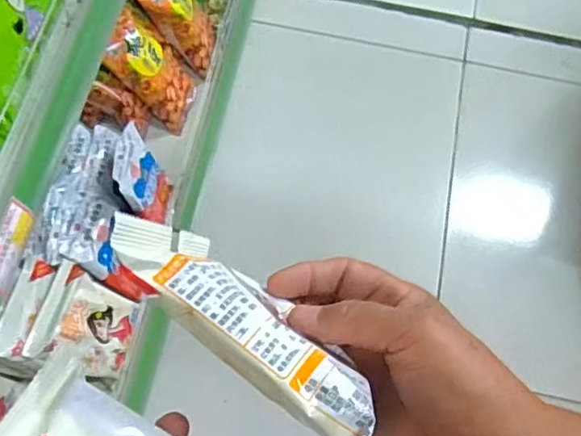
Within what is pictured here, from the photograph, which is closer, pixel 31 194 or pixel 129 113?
pixel 31 194

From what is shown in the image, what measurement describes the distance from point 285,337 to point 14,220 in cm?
32.1

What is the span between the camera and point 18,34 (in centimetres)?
46.5

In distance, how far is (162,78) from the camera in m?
0.812

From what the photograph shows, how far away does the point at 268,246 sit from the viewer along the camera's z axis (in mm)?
993

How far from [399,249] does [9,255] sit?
664mm

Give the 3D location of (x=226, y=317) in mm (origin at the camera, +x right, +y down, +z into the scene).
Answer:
(-24, 37, 212)

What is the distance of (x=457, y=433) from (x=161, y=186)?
58.9 centimetres

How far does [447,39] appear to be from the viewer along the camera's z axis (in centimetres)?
114.1

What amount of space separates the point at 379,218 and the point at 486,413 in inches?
30.08

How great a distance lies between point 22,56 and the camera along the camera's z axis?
0.471m

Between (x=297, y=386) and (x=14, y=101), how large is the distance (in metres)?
0.370

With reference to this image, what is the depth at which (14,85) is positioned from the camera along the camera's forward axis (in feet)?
1.512

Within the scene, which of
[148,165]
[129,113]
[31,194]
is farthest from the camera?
[129,113]

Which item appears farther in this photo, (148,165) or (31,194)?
(148,165)

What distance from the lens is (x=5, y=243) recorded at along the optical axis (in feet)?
1.456

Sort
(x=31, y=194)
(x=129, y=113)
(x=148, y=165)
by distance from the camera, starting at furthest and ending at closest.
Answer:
(x=129, y=113), (x=148, y=165), (x=31, y=194)

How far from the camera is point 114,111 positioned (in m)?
0.837

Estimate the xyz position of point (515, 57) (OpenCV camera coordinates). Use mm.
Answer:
(418, -292, 1147)

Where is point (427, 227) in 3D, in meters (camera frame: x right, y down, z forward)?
(0.224, 0.019, 0.976)

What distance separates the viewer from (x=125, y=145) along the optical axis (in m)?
0.699

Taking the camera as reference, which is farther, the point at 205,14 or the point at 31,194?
the point at 205,14

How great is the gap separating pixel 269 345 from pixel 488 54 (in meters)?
1.062
